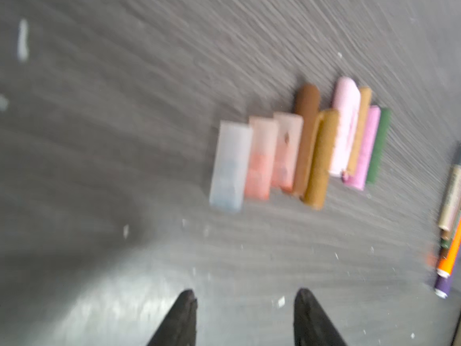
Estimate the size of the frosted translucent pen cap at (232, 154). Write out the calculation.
True size ≈ 3.8 cm
Edges: (224, 209), (237, 122)
Size in the image = √((237 - 224)² + (209 - 122)²) = 88 px
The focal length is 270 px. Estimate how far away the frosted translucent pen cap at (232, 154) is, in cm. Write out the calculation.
Distance = focal length × true size / size in the image = 270 × 3.8 / 88 = 11.7 cm
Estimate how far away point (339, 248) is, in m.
0.211
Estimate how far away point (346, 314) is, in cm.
23.5
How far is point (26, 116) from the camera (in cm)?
8.2
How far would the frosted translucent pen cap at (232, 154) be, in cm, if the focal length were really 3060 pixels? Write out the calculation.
Distance = focal length × true size / size in the image = 3060 × 3.8 / 88 = 132.1 cm
